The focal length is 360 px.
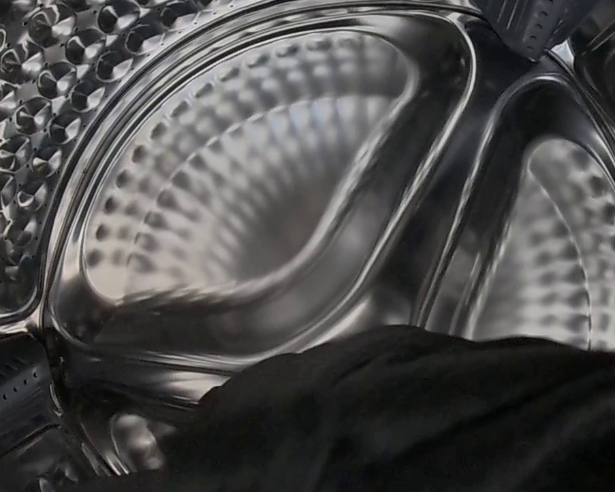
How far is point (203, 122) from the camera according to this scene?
0.22 m

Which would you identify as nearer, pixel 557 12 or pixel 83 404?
pixel 557 12

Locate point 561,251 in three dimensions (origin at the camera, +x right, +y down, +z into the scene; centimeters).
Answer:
(14.8, 0.1, 17.8)

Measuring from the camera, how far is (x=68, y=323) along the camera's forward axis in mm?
220

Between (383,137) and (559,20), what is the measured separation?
0.10m

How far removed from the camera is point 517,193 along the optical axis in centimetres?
17.5

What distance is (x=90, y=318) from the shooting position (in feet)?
0.72

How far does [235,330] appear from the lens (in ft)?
0.60

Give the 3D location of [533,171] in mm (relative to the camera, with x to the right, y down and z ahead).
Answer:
(126, -44, 175)

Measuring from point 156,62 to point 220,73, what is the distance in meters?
0.04

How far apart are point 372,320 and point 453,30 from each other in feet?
0.55

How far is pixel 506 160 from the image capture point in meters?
0.17

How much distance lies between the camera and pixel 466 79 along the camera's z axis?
0.18m

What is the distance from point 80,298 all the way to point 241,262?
0.12 m

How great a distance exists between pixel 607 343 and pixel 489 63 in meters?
0.19

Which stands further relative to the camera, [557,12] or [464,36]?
[464,36]

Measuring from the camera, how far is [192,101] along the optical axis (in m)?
0.22

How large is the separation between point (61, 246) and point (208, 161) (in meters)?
0.12

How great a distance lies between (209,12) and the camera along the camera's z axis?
0.604 ft

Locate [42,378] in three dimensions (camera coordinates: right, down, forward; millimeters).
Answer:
(-165, 77, 186)
